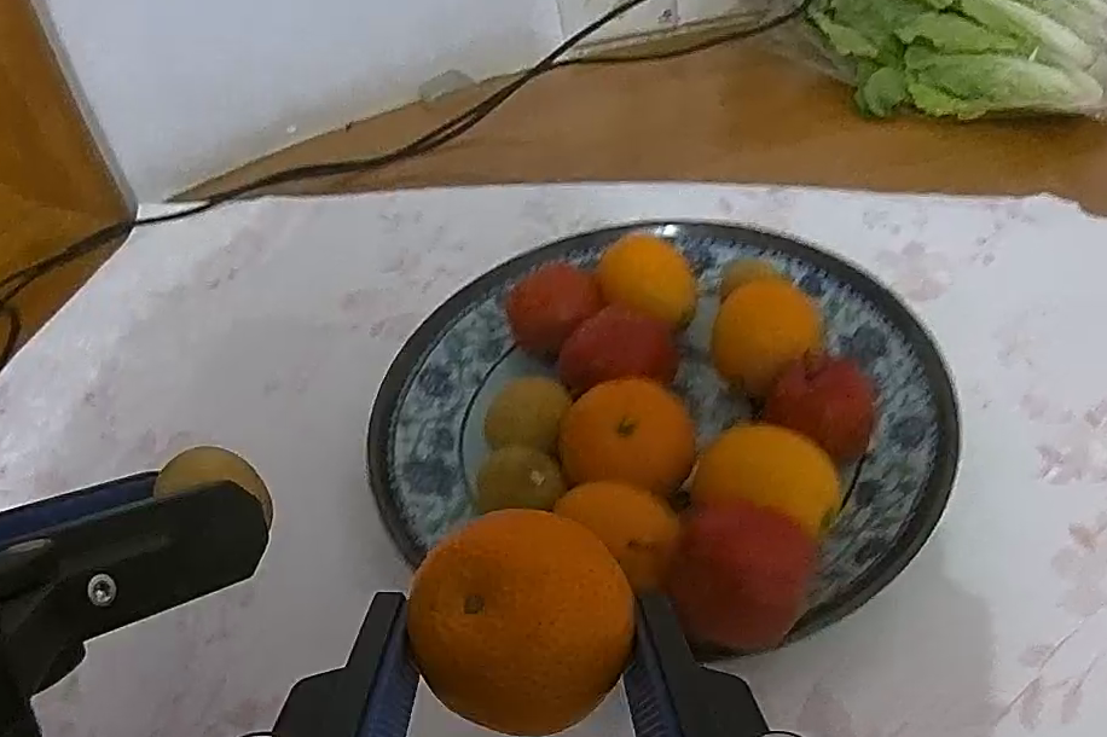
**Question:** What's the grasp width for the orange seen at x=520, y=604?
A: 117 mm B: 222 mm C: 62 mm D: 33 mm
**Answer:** D

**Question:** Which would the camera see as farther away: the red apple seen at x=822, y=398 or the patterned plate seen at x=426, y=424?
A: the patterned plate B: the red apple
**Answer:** A

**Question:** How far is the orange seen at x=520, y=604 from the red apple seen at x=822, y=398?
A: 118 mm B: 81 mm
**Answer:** A

